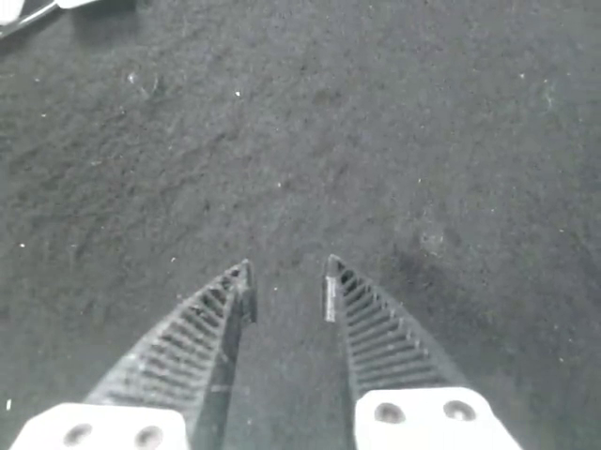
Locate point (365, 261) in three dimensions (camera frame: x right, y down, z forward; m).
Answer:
(0.028, 0.017, 0.170)

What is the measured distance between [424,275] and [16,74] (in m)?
0.19

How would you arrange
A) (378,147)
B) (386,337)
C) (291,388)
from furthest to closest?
1. (378,147)
2. (291,388)
3. (386,337)

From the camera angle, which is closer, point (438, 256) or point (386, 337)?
point (386, 337)

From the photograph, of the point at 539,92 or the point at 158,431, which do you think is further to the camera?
the point at 539,92

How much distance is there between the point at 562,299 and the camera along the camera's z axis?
0.552 feet

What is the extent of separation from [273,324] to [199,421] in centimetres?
8.6

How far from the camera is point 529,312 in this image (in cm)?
16.7

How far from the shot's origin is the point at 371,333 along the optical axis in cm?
10.0

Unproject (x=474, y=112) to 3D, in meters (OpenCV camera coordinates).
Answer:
(0.077, -0.046, 0.184)

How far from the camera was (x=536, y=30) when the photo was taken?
0.19 meters

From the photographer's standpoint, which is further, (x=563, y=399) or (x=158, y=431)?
(x=563, y=399)

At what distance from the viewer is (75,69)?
18.4 centimetres

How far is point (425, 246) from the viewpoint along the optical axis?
0.17 m

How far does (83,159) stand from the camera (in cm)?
17.6

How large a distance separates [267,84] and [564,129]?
12.9 centimetres

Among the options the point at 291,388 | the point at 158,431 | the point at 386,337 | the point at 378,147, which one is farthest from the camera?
the point at 378,147

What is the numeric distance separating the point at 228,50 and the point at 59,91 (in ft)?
0.24

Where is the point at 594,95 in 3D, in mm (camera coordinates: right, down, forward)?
(132, -54, 187)

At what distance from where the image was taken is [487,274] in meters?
0.17

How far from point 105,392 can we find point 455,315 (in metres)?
0.13

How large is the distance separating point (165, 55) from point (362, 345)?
0.15 m

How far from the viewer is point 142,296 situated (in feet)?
0.54
